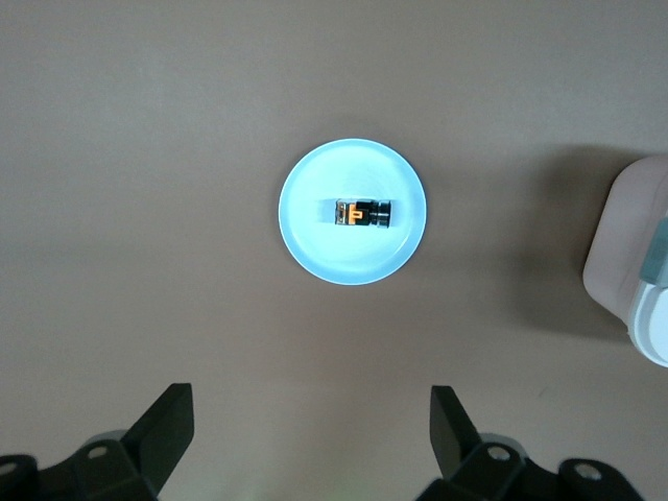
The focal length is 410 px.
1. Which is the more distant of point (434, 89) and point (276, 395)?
point (276, 395)
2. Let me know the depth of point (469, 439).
approx. 115 mm
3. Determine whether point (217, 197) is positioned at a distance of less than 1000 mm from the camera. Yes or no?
yes
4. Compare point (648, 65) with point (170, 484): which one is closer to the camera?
point (648, 65)
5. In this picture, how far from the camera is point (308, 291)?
approx. 558 mm
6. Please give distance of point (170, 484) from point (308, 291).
approx. 402 mm
